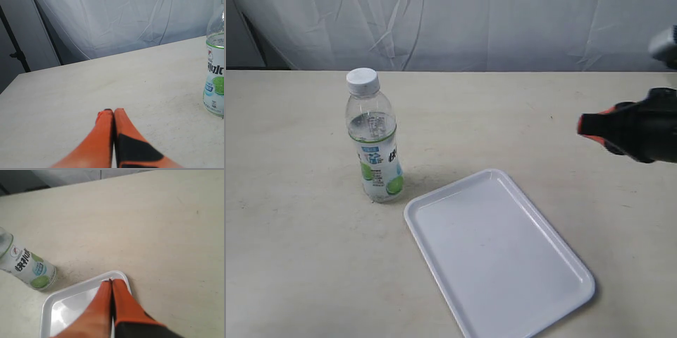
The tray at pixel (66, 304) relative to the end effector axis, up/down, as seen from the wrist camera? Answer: Move 16.4 cm down.
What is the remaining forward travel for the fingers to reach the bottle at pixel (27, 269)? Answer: 20.5 cm ahead.
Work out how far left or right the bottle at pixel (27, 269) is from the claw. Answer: Looks like 16.4 cm to the left.
